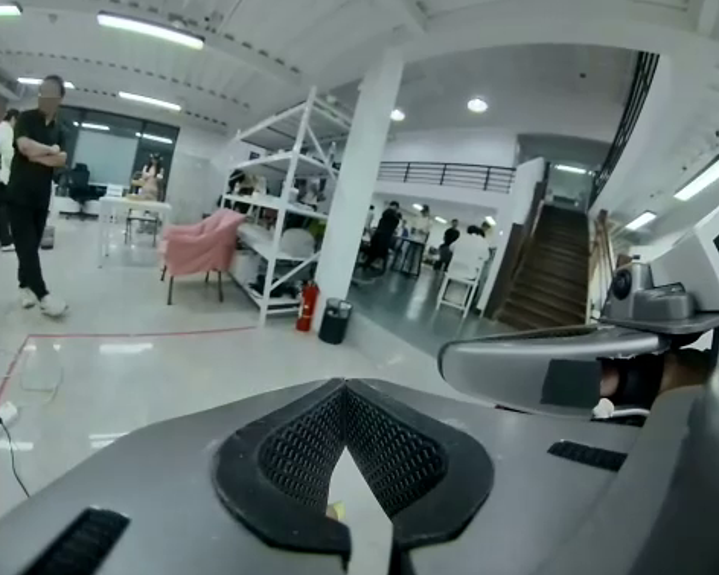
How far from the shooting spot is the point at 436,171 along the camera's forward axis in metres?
6.892

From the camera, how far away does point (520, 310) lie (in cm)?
281.0

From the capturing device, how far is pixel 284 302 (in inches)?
76.92

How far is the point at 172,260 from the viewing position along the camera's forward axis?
1529 millimetres

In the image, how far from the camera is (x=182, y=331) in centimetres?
132.3

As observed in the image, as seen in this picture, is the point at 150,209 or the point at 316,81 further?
the point at 316,81

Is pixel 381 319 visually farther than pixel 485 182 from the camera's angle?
No

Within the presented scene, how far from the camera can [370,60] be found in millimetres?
1638

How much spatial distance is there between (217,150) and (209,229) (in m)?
3.942

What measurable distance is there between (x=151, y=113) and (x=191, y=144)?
1.258 meters

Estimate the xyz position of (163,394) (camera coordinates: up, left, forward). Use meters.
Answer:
(-0.537, 0.921, 0.844)

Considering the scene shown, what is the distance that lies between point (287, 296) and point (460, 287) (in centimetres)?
208.4

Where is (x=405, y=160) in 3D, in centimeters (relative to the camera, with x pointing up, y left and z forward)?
(446.6, -171.5, 745.3)

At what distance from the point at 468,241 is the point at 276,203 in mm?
2125

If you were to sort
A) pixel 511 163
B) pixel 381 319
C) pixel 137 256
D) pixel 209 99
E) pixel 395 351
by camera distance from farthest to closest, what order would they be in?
pixel 511 163, pixel 209 99, pixel 137 256, pixel 381 319, pixel 395 351

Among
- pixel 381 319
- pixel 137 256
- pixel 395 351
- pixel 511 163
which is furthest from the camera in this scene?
pixel 511 163

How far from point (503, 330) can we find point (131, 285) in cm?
384.9

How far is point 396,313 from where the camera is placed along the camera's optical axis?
6.934 ft

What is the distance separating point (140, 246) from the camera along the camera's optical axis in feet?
8.236

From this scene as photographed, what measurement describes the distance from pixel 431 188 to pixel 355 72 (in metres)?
5.788

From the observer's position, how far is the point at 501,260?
2626mm

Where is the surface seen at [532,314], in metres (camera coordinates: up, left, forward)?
(-0.396, -2.296, 2.722)
